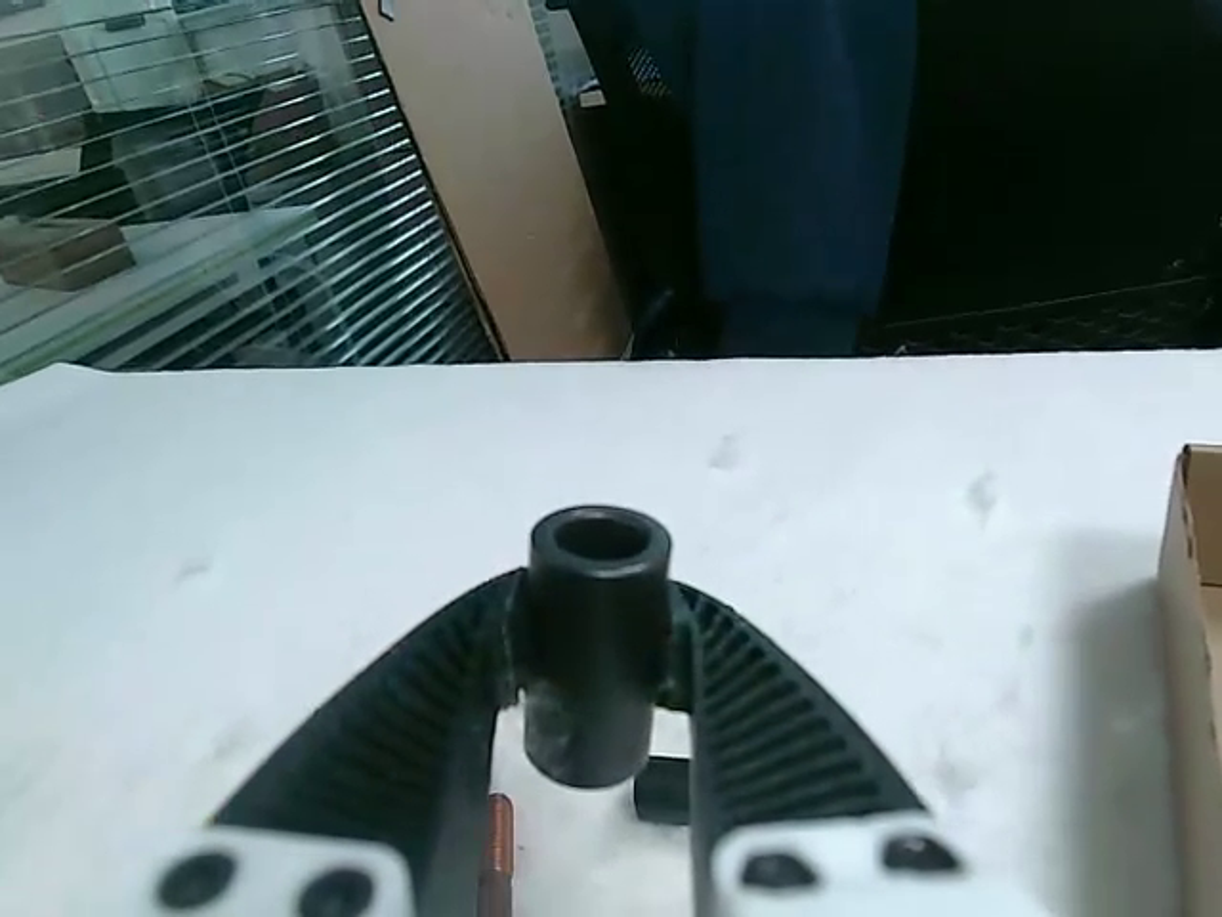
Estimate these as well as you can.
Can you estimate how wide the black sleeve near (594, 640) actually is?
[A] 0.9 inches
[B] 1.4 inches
[A] 0.9 inches
